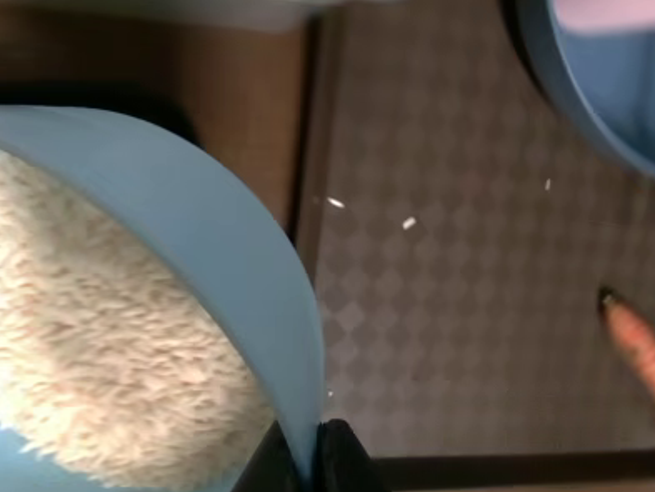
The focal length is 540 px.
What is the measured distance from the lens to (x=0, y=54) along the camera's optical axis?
0.203 meters

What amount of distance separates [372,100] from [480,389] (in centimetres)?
16.1

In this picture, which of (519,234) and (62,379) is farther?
(519,234)

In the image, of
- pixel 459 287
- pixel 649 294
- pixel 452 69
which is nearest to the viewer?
pixel 452 69

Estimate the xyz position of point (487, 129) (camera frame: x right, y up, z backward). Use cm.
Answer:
(7.8, 5.7, -26.8)

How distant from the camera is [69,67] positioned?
0.690 ft

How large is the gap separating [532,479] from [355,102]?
226 mm

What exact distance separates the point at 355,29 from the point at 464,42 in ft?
0.177

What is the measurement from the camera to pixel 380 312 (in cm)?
26.7

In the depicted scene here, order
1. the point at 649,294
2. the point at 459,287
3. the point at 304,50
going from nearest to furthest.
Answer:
the point at 304,50 → the point at 459,287 → the point at 649,294

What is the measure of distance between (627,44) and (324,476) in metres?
0.292

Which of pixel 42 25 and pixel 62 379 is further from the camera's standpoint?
pixel 42 25

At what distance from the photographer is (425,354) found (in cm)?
27.8

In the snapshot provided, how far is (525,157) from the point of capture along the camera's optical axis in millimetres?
277

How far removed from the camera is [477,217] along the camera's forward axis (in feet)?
0.900

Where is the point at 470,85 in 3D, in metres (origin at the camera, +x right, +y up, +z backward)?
(0.068, 0.076, -0.262)

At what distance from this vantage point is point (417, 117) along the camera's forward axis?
25.7 cm

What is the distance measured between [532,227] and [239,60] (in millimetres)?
169

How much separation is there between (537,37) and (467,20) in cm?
3.6

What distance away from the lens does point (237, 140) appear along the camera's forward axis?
0.768ft

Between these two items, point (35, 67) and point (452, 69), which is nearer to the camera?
point (35, 67)

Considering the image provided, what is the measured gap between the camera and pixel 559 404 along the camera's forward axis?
0.309 m

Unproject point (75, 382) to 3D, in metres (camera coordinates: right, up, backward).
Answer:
(-0.064, -0.034, -0.133)
